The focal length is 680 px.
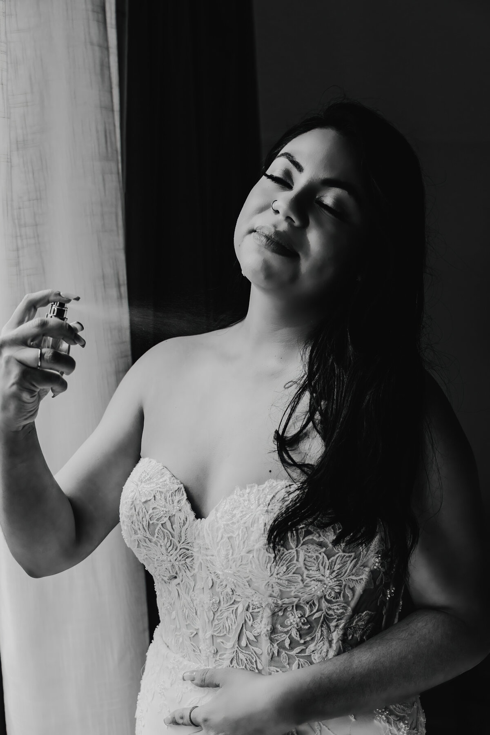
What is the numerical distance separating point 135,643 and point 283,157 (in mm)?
884

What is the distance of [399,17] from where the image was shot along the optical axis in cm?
197

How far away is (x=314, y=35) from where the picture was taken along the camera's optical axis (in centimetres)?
204

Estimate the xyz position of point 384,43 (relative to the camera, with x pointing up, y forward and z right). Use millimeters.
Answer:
(941, 1985, 403)

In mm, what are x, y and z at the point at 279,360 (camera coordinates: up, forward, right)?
(11, 1104, 56)

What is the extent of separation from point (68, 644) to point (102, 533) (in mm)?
218

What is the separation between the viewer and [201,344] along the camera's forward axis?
3.94 feet

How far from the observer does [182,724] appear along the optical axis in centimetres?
92

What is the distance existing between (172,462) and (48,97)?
0.63 m

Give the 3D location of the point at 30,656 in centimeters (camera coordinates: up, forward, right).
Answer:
(-47, 112, -35)

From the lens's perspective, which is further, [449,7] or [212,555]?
[449,7]

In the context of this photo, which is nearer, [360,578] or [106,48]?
[360,578]

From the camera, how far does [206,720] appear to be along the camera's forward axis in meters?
0.88

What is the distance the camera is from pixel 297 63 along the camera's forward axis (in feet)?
6.73

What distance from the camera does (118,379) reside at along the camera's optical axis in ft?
4.09

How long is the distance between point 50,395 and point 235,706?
595mm

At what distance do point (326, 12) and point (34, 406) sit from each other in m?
1.67

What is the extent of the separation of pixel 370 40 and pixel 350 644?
5.60 ft

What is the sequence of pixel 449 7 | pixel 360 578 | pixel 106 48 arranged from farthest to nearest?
1. pixel 449 7
2. pixel 106 48
3. pixel 360 578

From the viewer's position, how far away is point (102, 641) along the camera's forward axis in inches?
47.3

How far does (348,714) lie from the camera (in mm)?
922

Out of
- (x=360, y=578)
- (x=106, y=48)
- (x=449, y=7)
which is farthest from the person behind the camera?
(x=449, y=7)
